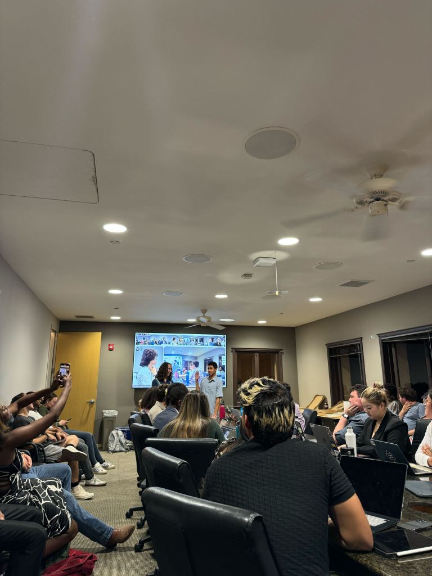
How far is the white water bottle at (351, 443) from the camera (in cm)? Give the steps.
Opposite edges: (351, 428), (354, 455)
True size ≈ 17.5 cm
Size in the image = √((354 - 351)² + (455 - 428)²) = 27 px
Focal length ≈ 400 px
Depth = focal length · true size / size in the image = 400 · 17.5 / 27 = 259.3 cm
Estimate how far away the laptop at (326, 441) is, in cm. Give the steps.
Opposite edges: (310, 424), (336, 456)
True size ≈ 31.0 cm
Size in the image = √((336 - 310)² + (456 - 424)²) = 41 px
Depth = focal length · true size / size in the image = 400 · 31.0 / 41 = 302.4 cm
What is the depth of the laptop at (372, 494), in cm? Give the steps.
Opposite edges: (373, 458), (373, 533)
True size ≈ 29.5 cm
Size in the image = 533 - 458 = 75 px
Depth = focal length · true size / size in the image = 400 · 29.5 / 75 = 157.3 cm
